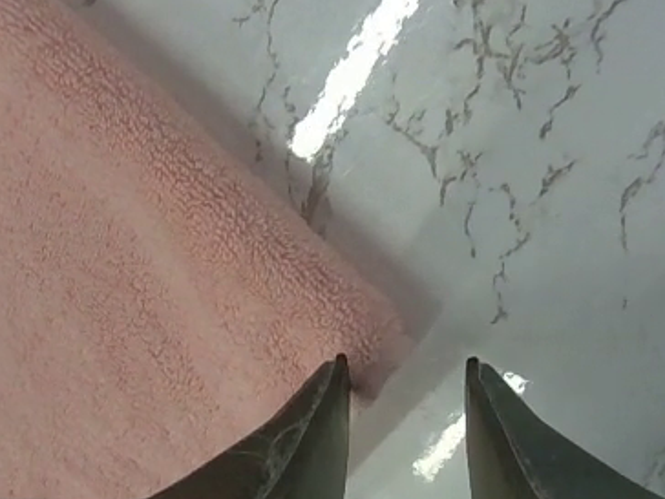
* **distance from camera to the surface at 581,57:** 139 mm
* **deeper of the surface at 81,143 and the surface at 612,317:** the surface at 81,143
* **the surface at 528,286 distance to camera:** 155 mm
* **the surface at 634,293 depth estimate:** 145 mm
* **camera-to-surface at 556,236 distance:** 150 mm
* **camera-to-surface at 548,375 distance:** 157 mm
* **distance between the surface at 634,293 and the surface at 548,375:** 27 mm
